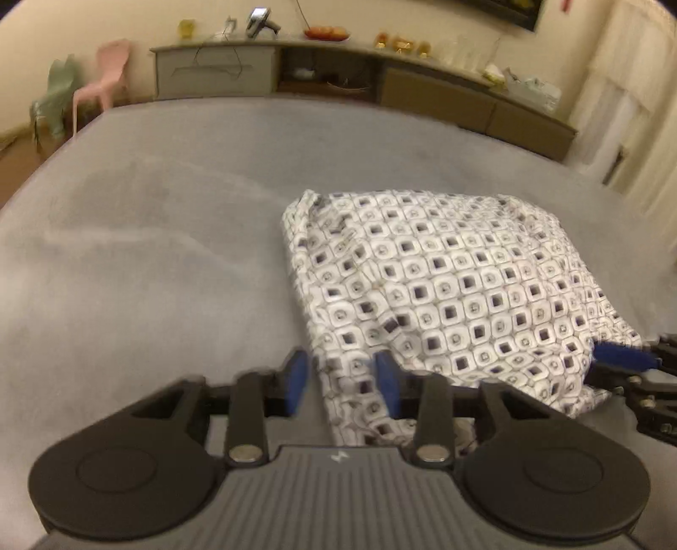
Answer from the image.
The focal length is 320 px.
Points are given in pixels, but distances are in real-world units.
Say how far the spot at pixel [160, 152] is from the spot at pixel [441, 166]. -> About 32.2 centimetres.
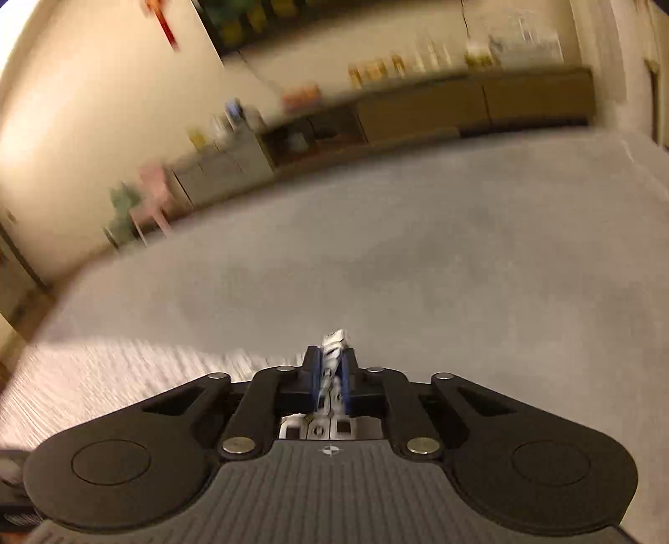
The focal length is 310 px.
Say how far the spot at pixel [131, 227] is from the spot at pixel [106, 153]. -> About 68.3 centimetres.
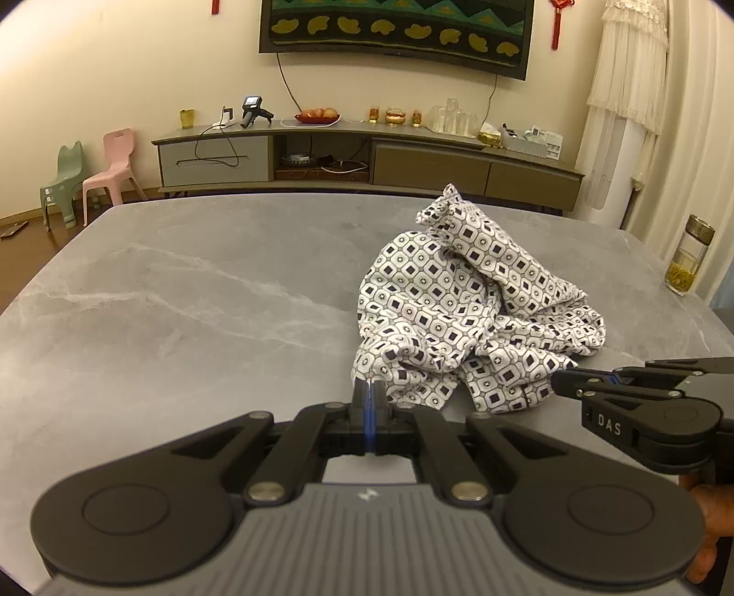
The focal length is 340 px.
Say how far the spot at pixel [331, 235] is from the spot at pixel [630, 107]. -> About 183.5 centimetres.
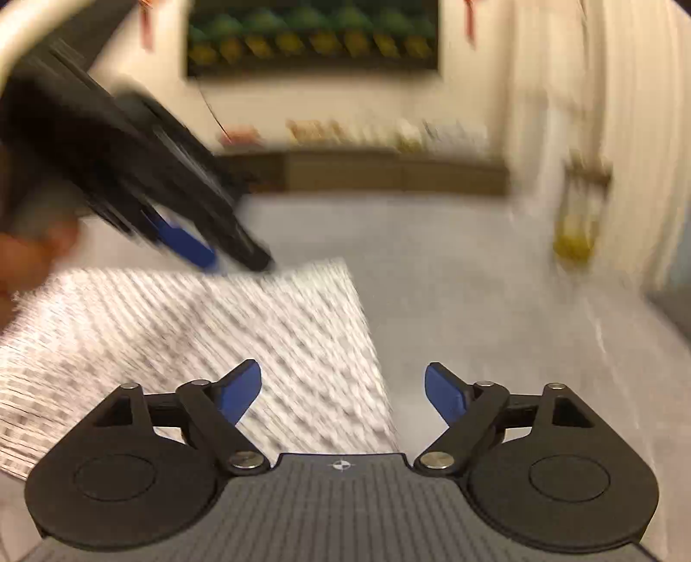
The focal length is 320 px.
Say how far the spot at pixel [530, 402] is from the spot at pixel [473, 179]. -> About 169.8 centimetres.
